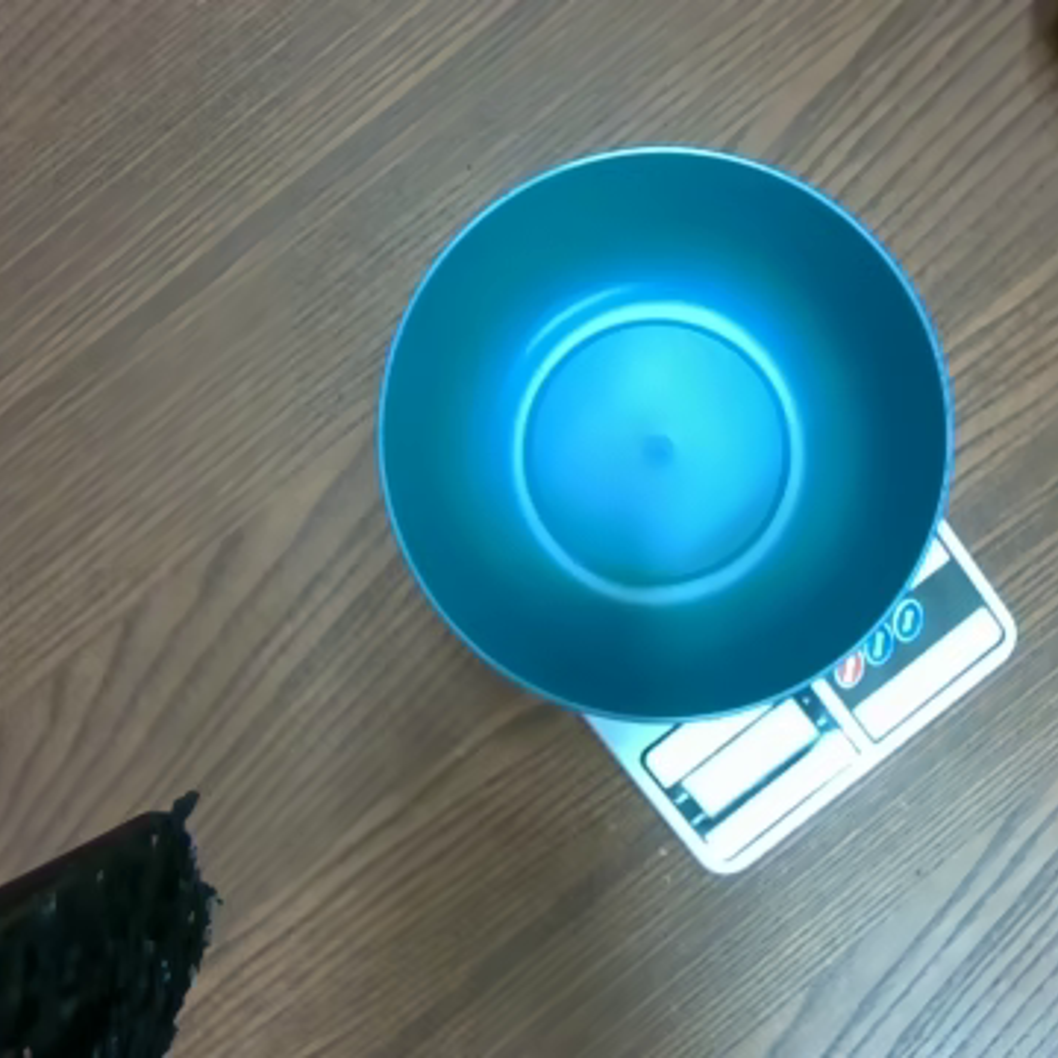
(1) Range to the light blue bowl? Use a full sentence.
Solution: Looking through the camera, the light blue bowl is about 34.2 centimetres away.
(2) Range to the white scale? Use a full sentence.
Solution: Looking through the camera, the white scale is about 36.4 centimetres away.
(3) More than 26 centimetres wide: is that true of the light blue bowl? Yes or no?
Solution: No
